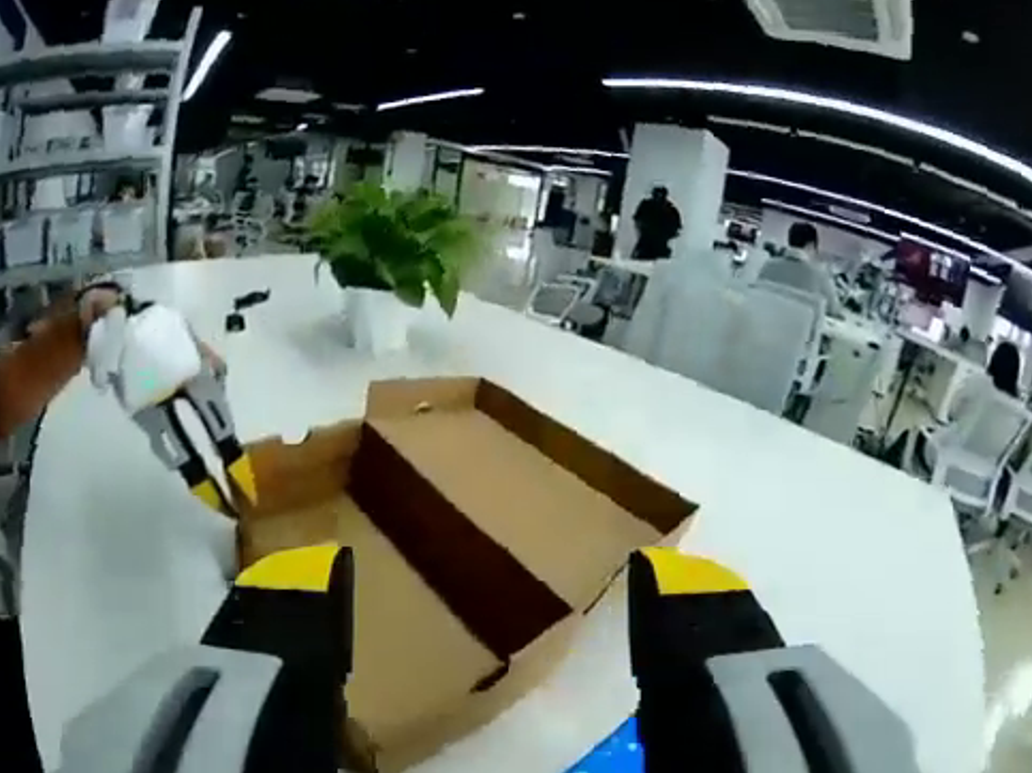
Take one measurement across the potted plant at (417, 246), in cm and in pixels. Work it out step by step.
Actual size ≈ 27.3 cm
Edges: (340, 284), (471, 221)
Size in the image = √((471 − 340)² + (284 − 221)²) = 145 px
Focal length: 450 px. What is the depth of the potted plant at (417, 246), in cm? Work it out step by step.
Depth = focal length × actual size / size in the image = 450 × 27.3 / 145 = 84.7 cm
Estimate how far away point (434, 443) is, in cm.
43.9
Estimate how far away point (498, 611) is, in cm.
31.3
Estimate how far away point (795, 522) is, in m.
0.468
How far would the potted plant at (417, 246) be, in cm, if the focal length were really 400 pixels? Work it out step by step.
Depth = focal length × actual size / size in the image = 400 × 27.3 / 145 = 75.3 cm
